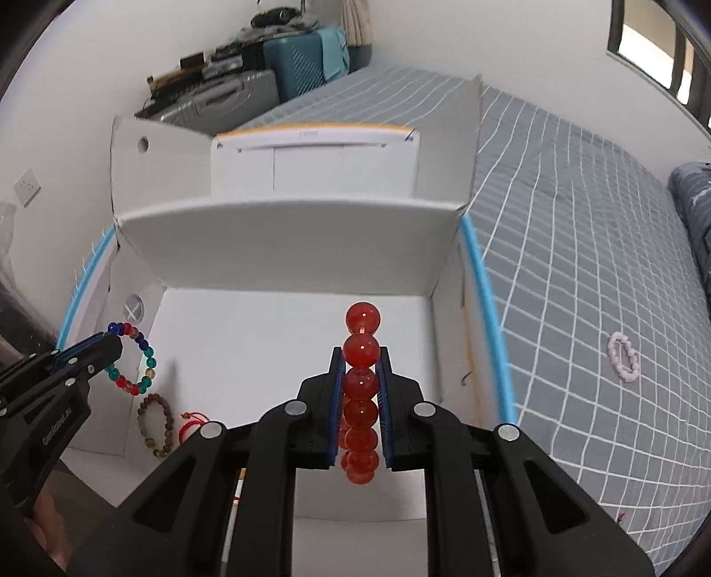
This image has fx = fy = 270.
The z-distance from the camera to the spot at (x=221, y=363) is 23.8 centimeters.
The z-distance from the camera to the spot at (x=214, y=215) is 19.8 centimeters.
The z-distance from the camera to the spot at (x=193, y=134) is 30.6 centimeters.
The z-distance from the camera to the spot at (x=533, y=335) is 25.9 centimeters.
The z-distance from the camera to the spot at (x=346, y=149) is 38.0 centimeters.
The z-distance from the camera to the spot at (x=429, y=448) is 6.3 centimeters.
